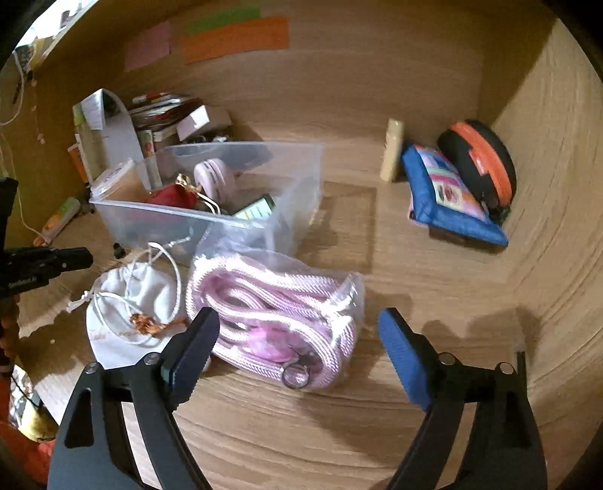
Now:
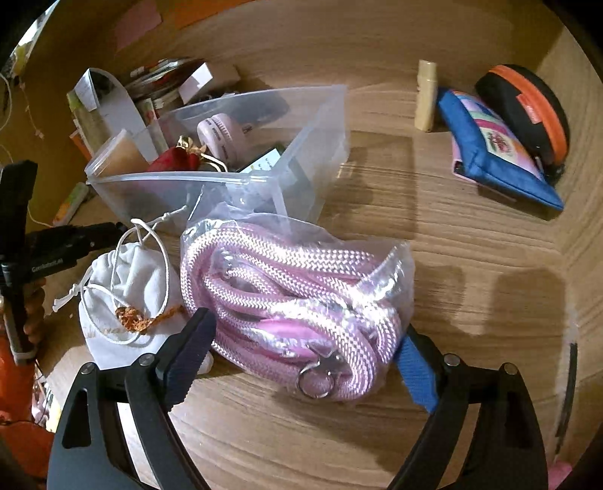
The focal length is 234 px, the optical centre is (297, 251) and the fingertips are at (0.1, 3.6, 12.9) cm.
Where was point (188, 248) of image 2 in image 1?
[196, 270]
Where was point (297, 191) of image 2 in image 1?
[280, 234]
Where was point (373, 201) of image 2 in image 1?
[339, 243]
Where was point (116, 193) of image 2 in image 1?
[117, 217]
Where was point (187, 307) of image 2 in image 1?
[190, 318]
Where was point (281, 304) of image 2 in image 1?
[269, 314]
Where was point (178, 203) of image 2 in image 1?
[181, 233]
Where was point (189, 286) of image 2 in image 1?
[193, 301]
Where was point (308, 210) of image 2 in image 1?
[287, 248]
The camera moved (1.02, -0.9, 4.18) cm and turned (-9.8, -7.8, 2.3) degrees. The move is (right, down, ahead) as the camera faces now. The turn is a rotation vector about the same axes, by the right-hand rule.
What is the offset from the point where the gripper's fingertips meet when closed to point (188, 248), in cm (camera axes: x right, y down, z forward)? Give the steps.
Same point in image 1: (196, 270)
Lens distortion: small
Corrected for the turn = (196, 270) rotated by (9.8, 7.8, -2.3) degrees = (232, 233)
Disparity in x = 232 - 188 = 44 px
Pixels from centre = 232 - 297 = -65 px
Depth = (focal length × move right - pixels from centre × move ahead) / disparity = (234 × 1.02 - (-65) × 4.18) / 44 = (238.68 - (-271.7)) / 44 = 510.38 / 44 = 11.6 cm
Right of the camera ≈ -5.9 cm
Down from the camera ≈ -0.1 cm
From the fingertips = (right, down, depth) - fingertips = (-5.9, -0.1, 11.6) - (0.1, 3.6, 12.9) = (-6.0, -3.7, -1.3) cm
Between the fingers? no
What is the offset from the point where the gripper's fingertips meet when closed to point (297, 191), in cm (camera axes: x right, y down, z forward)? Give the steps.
Same point in image 1: (280, 234)
Lens distortion: too large to triangulate
Depth by eye ≈ 11.9 cm
Right of the camera = (x - centre x) × depth / focal length = (297 - 297) × 11.9 / 234 = 0.0 cm
Down from the camera = (y - centre y) × depth / focal length = (191 - 251) × 11.9 / 234 = -3.1 cm
From the fingertips = (right, down, depth) - fingertips = (0.0, -3.1, 11.9) - (0.1, 3.6, 12.9) = (-0.1, -6.7, -1.0) cm
Between the fingers? no
